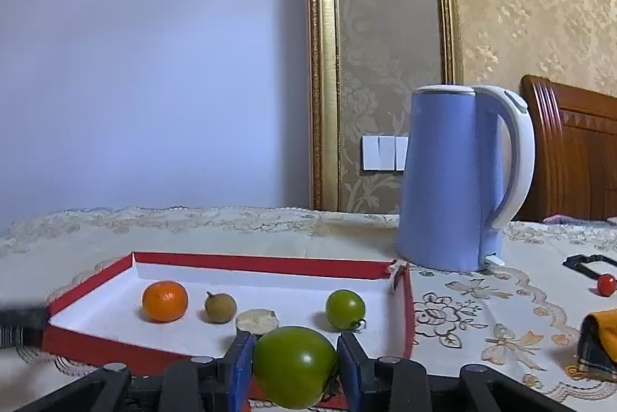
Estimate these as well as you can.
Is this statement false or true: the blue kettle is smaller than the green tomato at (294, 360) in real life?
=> false
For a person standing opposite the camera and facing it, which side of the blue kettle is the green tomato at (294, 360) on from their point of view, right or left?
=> right
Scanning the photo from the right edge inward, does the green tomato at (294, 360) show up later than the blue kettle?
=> yes
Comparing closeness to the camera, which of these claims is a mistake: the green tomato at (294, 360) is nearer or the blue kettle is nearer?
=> the blue kettle is nearer
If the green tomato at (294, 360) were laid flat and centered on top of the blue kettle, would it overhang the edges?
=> no
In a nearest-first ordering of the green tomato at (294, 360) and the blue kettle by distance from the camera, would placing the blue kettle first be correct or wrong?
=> wrong
